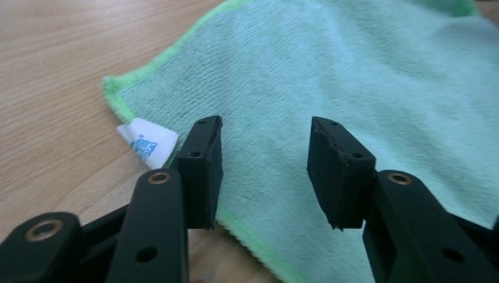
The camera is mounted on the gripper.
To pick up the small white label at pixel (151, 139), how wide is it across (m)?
roughly 0.014m

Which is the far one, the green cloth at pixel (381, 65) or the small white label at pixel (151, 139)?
Looks like the green cloth.

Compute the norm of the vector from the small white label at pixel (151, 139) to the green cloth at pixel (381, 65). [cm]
The distance is about 14.5cm.

